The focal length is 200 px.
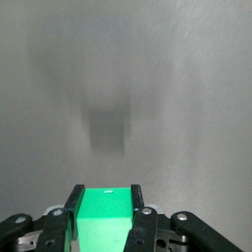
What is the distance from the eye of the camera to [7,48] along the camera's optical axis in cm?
21.6

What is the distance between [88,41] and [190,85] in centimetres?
11.0

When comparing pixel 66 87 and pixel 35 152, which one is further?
pixel 35 152

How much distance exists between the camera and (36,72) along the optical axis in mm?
217

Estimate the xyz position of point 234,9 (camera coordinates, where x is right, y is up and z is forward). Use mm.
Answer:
(96, 103, 182)

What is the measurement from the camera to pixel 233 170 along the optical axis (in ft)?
0.698

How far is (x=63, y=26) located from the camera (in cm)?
20.3

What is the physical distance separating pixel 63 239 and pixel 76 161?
151mm

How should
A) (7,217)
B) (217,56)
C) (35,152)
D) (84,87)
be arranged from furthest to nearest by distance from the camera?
(7,217) > (35,152) > (84,87) > (217,56)

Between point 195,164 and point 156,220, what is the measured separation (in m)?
0.122

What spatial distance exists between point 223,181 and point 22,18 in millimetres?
271

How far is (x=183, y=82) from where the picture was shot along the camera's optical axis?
0.200 meters

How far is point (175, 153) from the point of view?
0.217m

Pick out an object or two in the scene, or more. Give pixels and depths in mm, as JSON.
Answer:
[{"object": "green cube", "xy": [104, 216], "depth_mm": 119}, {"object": "dark blurred block", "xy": [106, 130], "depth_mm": 221}]

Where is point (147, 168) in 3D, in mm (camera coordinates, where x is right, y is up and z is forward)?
(24, -47, 225)

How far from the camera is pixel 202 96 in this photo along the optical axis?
7.91 inches

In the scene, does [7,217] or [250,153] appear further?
[7,217]

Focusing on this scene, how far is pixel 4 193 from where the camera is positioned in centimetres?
25.7
